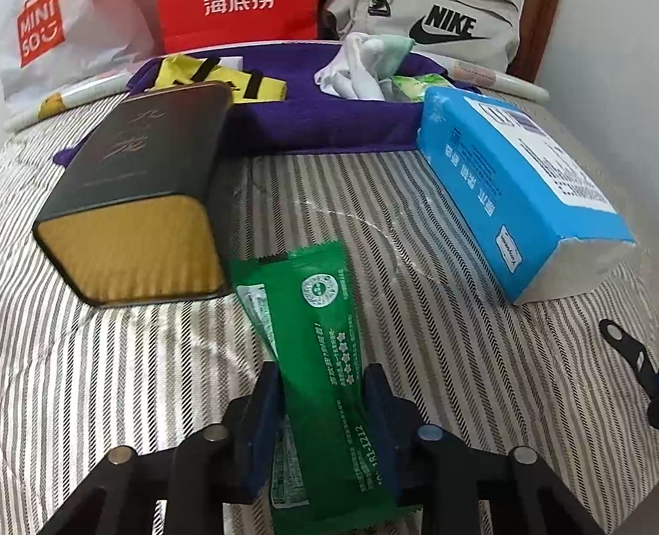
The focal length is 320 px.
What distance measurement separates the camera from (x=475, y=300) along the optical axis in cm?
15.7

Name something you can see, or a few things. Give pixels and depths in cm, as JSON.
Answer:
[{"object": "purple towel", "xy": [322, 116], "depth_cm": 20.4}, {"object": "blue tissue pack", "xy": [510, 189], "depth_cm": 14.0}, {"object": "green foil packet", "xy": [311, 356], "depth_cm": 11.6}]

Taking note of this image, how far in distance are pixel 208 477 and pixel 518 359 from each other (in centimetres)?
14.9

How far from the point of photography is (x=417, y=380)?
129 mm

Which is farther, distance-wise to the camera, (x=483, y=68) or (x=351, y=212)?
(x=483, y=68)

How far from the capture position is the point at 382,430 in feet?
0.274

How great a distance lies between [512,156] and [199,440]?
0.185 metres

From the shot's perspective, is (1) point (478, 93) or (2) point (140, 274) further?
(1) point (478, 93)

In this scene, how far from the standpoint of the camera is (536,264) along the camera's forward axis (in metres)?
0.128

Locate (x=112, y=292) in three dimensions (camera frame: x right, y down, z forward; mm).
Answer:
(-102, 10, 126)

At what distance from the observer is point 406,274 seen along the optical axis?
0.536ft

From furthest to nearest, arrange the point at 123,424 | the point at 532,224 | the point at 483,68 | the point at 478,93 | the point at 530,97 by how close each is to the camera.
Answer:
1. the point at 530,97
2. the point at 483,68
3. the point at 478,93
4. the point at 532,224
5. the point at 123,424

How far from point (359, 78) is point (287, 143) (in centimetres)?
10.1

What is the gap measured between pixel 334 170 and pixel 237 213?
0.246 feet

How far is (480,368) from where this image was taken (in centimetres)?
13.4

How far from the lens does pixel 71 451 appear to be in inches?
3.45

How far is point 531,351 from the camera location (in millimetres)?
142

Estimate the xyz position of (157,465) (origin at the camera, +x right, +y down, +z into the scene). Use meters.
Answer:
(-0.045, 0.051, 0.063)
